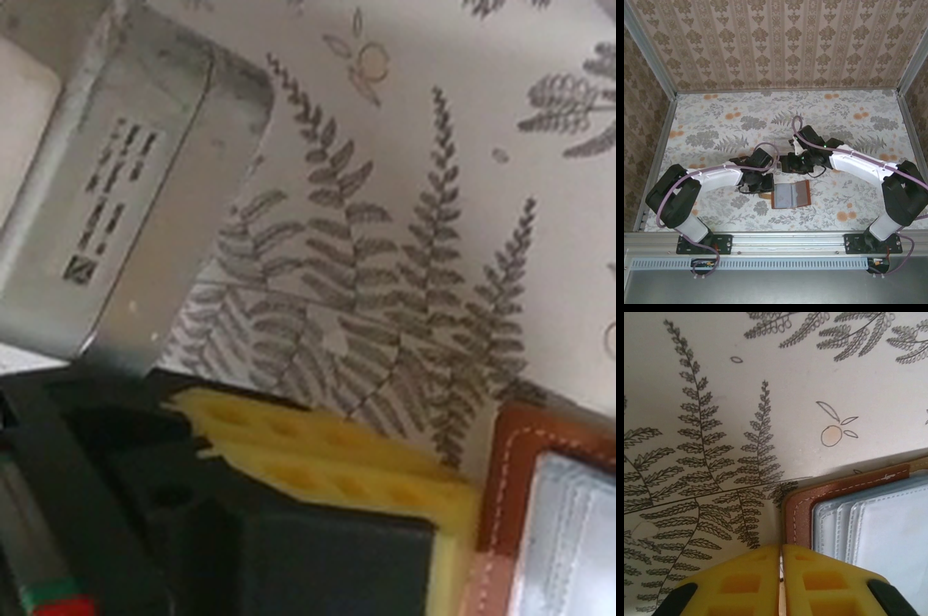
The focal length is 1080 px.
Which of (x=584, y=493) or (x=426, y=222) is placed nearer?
(x=584, y=493)

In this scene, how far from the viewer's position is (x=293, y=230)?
0.233 metres

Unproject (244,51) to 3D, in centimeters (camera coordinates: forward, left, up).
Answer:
(23.4, 1.3, 5.4)

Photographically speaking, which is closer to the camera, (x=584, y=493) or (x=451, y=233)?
(x=584, y=493)

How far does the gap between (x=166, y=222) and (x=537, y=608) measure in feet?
0.352

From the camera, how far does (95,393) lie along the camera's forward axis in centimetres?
17.6

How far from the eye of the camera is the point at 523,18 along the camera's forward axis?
7.36 inches

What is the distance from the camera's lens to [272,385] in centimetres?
24.6

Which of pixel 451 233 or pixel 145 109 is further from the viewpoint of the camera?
pixel 451 233

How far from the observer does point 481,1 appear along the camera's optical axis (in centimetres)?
19.2

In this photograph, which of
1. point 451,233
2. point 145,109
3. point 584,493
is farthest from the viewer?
point 451,233

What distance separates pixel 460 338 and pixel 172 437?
0.062m

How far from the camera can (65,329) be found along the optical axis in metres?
0.131

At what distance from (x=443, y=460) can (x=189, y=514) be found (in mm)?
78

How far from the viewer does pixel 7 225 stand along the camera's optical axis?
0.404ft

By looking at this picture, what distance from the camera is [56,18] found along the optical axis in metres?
0.123

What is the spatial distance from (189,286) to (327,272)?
0.307 ft

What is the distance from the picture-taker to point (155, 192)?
5.07 inches

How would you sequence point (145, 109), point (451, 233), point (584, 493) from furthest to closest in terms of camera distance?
point (451, 233) → point (584, 493) → point (145, 109)

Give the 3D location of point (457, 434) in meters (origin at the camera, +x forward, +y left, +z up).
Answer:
(0.212, -0.030, -0.025)

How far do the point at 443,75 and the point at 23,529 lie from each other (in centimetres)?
11.1

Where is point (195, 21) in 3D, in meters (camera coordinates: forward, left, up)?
(0.242, 0.024, 0.062)

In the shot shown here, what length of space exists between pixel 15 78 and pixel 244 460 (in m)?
0.072
